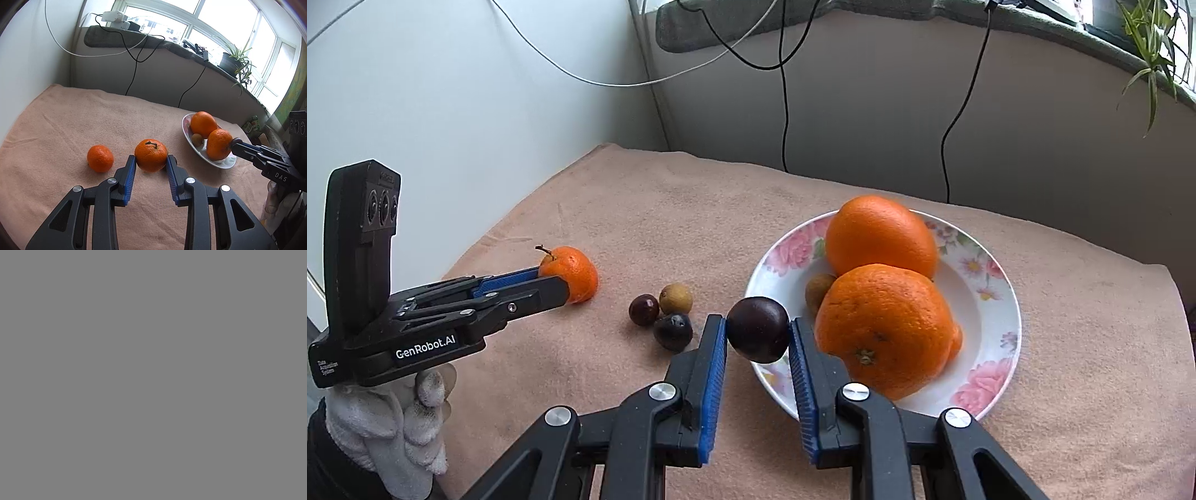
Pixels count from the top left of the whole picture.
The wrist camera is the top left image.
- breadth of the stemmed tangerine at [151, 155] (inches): 1.3
